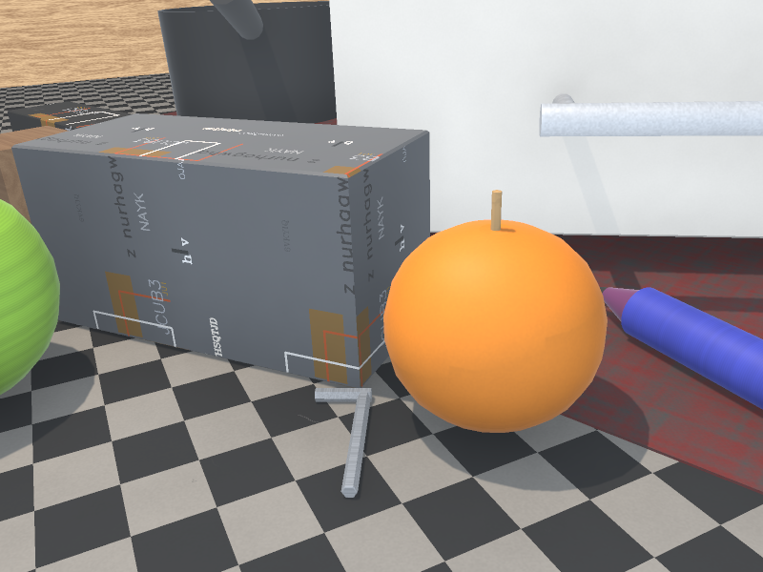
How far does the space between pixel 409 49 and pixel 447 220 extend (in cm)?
7.0

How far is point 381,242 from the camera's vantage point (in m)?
0.207

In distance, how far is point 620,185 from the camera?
0.267 m

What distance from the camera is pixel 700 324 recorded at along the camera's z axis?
0.671ft

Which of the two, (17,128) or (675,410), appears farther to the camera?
(17,128)

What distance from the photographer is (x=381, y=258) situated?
8.20 inches

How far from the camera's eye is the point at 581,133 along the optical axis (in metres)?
0.229

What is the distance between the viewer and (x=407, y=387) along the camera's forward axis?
17.8 cm

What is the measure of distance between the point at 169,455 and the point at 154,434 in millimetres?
12

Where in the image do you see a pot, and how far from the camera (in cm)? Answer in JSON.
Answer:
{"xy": [253, 62], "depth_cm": 55.6}

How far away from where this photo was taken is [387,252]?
21.2 cm

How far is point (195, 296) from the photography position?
0.223 meters

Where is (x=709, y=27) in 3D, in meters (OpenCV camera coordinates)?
(0.115, -0.091, 0.239)

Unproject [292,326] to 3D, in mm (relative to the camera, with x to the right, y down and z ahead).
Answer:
(-28, 13, 210)

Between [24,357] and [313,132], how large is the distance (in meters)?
0.114

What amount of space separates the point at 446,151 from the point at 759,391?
142 mm

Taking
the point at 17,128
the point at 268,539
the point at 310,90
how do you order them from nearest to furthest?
the point at 268,539
the point at 17,128
the point at 310,90

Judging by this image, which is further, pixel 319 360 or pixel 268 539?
pixel 319 360
